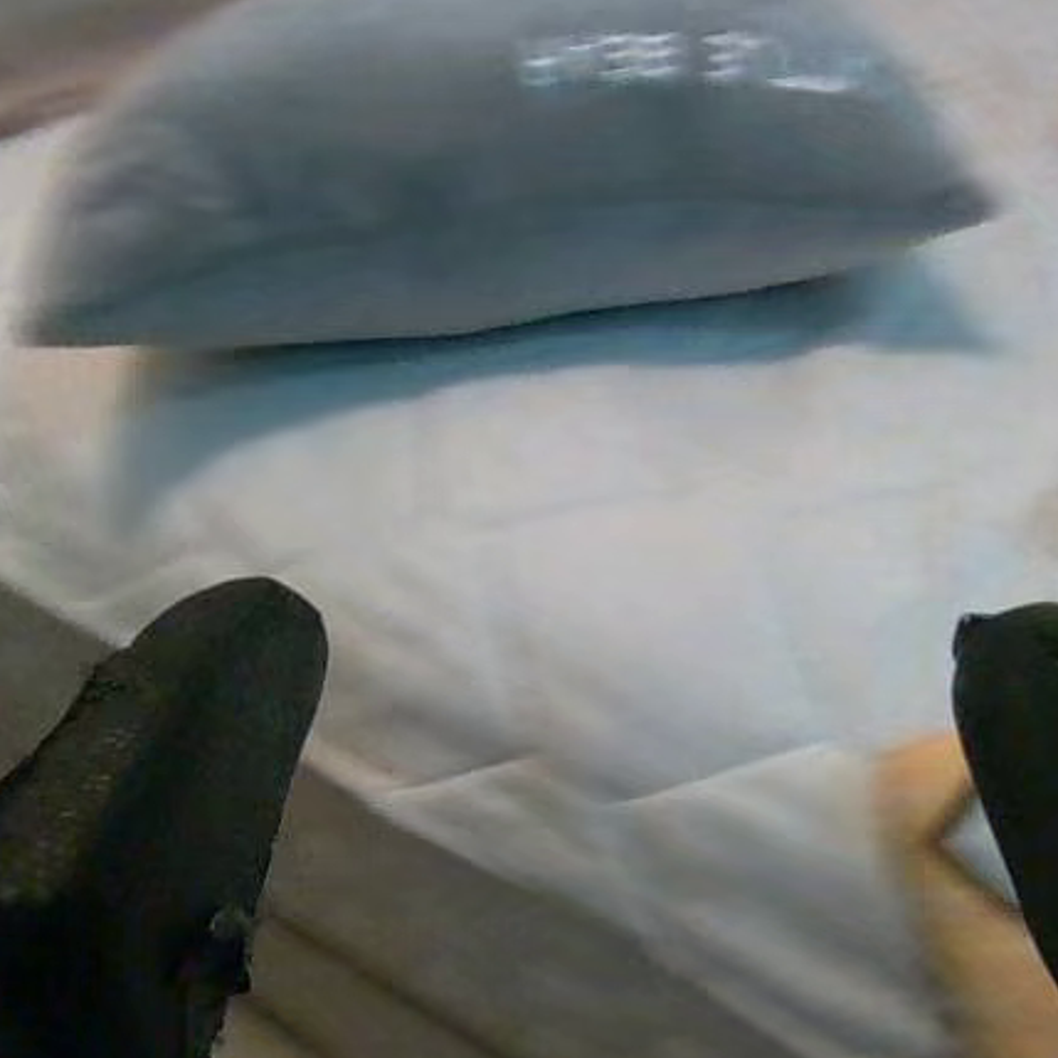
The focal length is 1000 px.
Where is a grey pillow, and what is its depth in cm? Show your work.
Pixel: (479, 156)
Edges: (73, 171), (940, 123)
Apparent span = sqrt((940 - 73)**2 + (171 - 123)**2) = 868 px
True span ~ 34.5 cm
Depth = focal length * true span / apparent span = 1000 * 34.5 / 868 = 39.7 cm
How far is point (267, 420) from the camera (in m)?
0.45
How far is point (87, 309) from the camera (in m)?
0.39
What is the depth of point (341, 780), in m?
0.40
